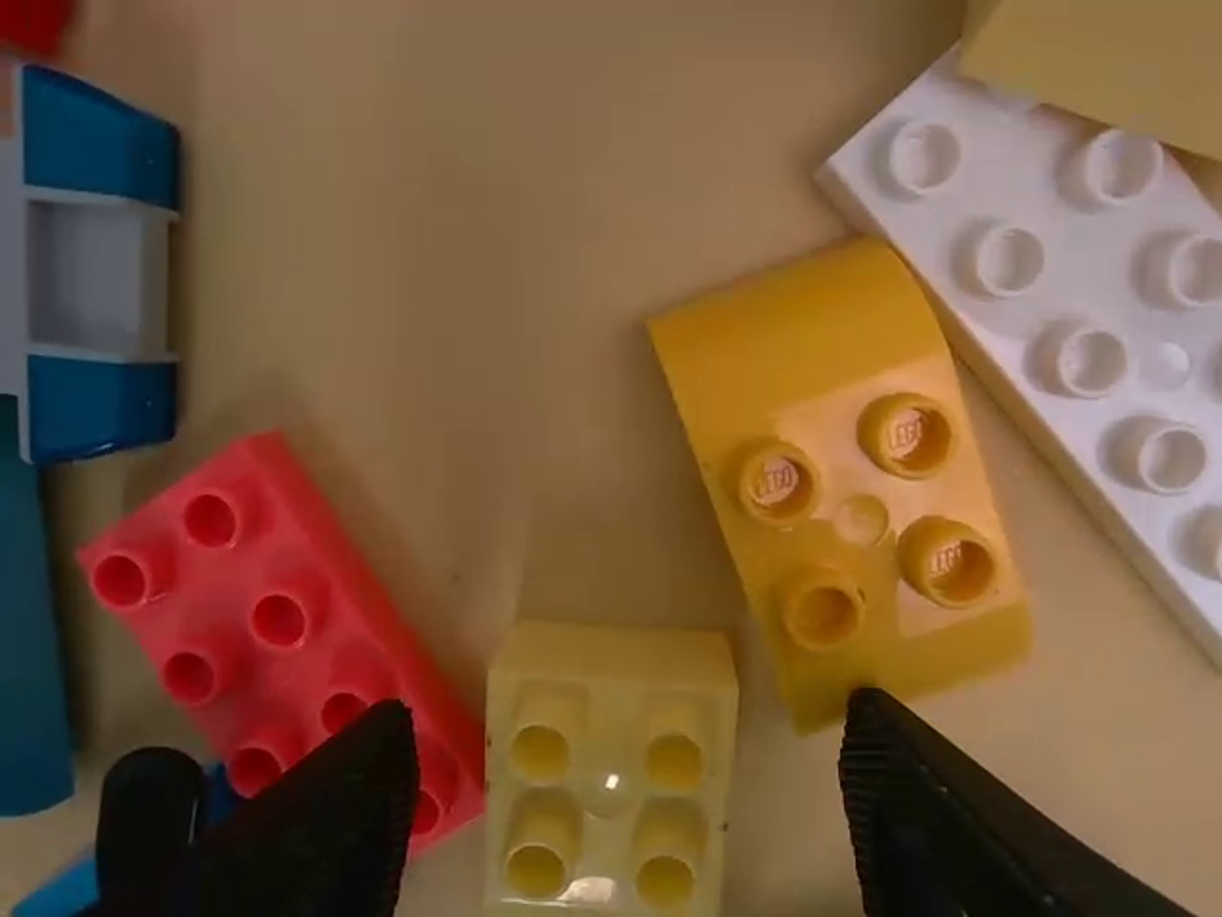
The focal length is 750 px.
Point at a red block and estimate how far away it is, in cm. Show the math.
Position in the image: (287, 612)
Edge pixels: (204, 734), (390, 606)
Apparent size = √((390 - 204)² + (734 - 606)²) = 226 px
True size ≈ 3.2 cm
Depth = focal length · true size / apparent size = 750 · 3.2 / 226 = 10.6 cm
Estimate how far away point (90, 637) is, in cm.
12.1
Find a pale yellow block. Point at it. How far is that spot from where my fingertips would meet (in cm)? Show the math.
Where the fingertips would meet: pixel (631, 736), depth ≈ 9.5 cm
Pale yellow block: pixel (610, 765), depth ≈ 9.6 cm
Forward = object depth - fingertip depth = 9.6 - 9.5 = 0.1 cm
Right of the fingertips ≈ -0.3 cm
Down from the fingertips ≈ 0.4 cm
Straight-line distance = √(forward² + right² + down²) = √(0.1² + (-0.3)² + 0.4²) = 0.5 cm
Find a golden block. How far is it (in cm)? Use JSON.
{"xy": [841, 478], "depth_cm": 9.2}
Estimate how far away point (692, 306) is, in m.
0.10
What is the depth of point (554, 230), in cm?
10.7
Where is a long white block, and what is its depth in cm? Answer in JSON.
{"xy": [1070, 306], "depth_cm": 9.6}
